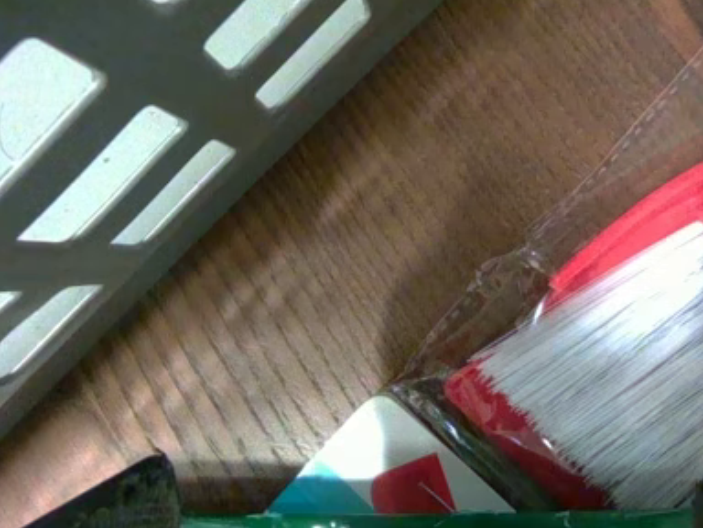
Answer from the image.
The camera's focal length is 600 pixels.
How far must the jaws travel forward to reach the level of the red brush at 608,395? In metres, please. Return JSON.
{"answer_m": 0.045}
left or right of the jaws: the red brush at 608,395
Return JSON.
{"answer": "right"}
